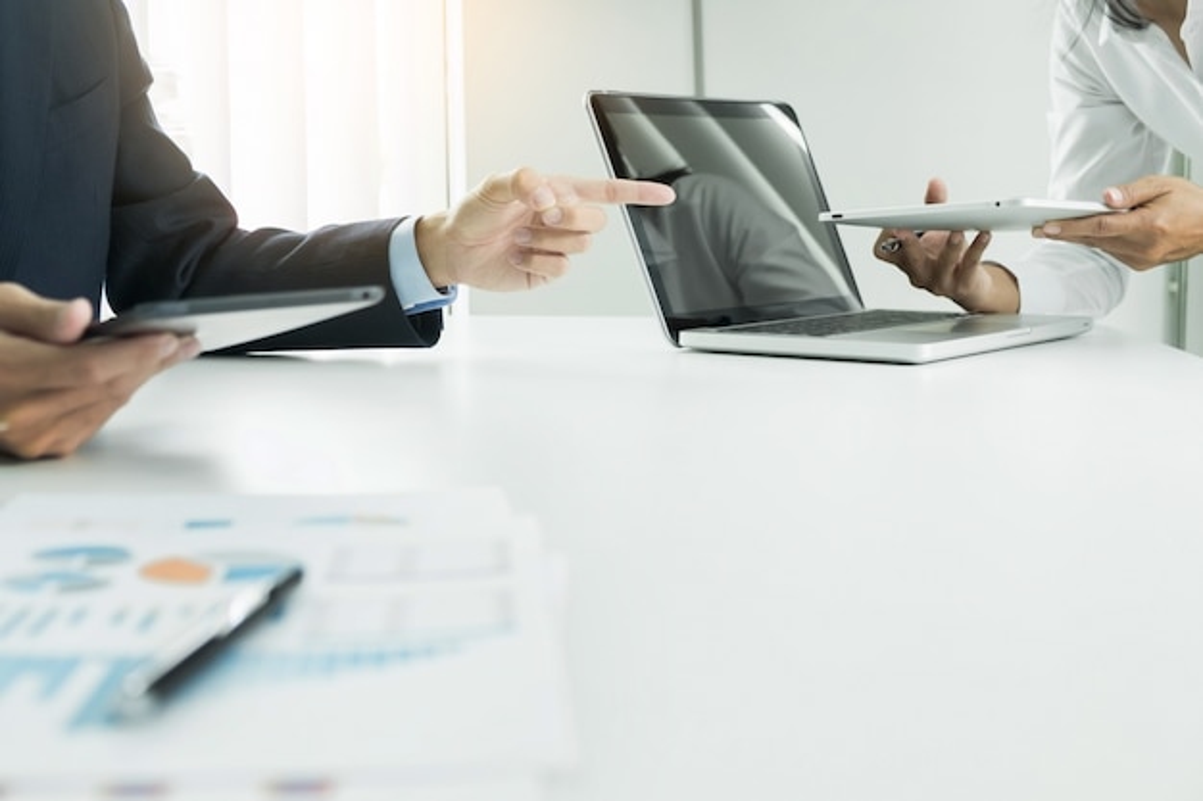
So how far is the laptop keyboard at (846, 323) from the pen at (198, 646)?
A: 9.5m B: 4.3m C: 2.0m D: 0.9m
D
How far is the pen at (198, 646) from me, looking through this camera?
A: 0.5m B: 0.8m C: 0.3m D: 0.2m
B
